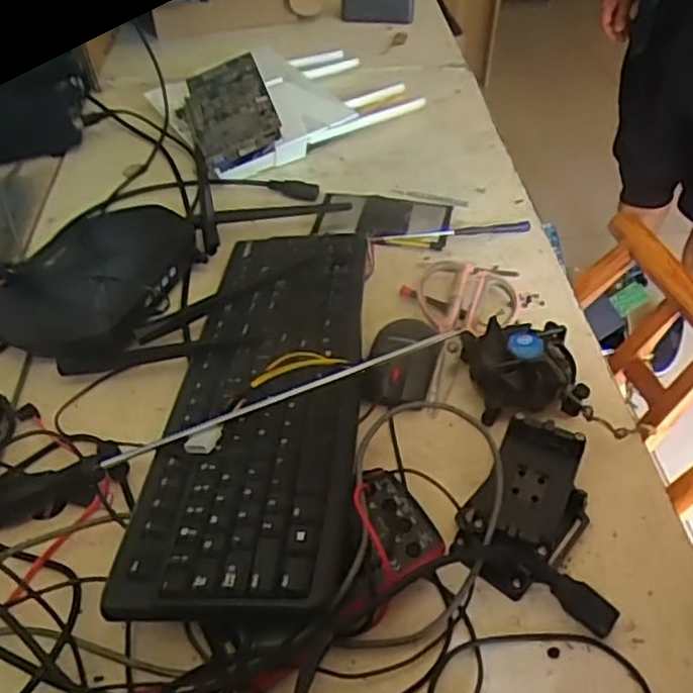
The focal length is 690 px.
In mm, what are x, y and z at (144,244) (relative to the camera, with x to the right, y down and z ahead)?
(-193, -97, 663)

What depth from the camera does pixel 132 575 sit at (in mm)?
436

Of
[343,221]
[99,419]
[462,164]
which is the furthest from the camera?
[462,164]

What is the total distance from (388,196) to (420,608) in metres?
0.477

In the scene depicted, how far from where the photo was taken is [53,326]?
62.5 cm

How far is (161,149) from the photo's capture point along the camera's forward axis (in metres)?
0.806

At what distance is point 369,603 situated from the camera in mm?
444

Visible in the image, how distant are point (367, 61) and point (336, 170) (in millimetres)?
183

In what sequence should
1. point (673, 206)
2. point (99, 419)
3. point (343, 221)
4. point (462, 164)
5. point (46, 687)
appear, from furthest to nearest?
point (673, 206) > point (462, 164) > point (343, 221) > point (99, 419) > point (46, 687)

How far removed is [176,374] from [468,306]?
11.26 inches

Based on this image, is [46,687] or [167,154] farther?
[167,154]

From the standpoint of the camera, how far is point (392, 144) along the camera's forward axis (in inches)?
33.69

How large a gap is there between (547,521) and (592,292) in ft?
1.736

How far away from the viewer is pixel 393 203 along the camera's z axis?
2.558 ft

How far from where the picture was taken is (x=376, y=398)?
0.609 m

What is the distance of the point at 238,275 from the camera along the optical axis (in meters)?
0.666

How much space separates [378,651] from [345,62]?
2.269 ft

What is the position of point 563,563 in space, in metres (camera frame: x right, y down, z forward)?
(0.160, 0.160, 0.510)

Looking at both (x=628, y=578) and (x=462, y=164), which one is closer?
(x=628, y=578)

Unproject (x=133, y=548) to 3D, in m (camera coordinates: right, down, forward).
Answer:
(-0.138, 0.131, 0.450)

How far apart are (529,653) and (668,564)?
0.127 m

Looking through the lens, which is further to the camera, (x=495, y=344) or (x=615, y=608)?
(x=495, y=344)

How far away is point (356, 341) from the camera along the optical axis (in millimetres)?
600
